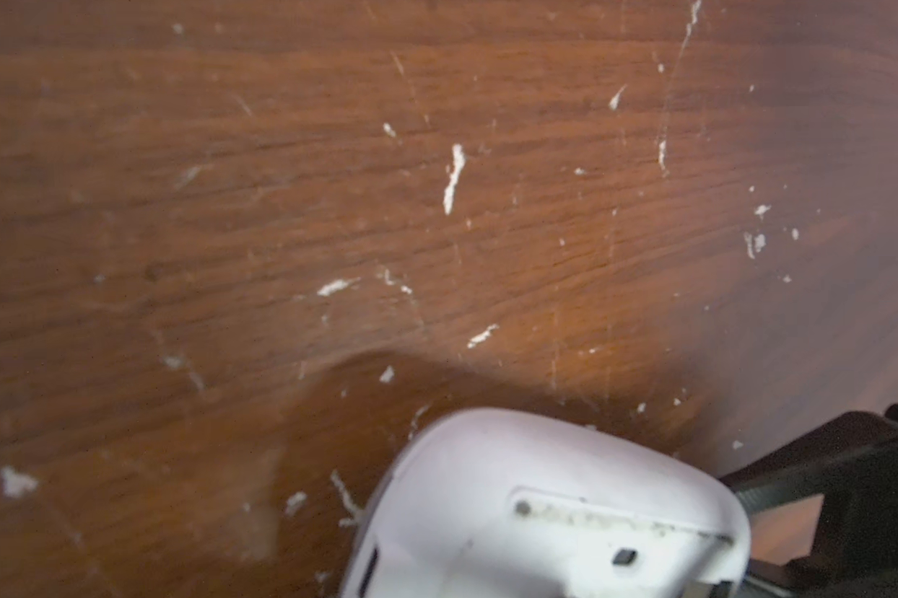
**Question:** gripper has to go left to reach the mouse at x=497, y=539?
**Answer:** No

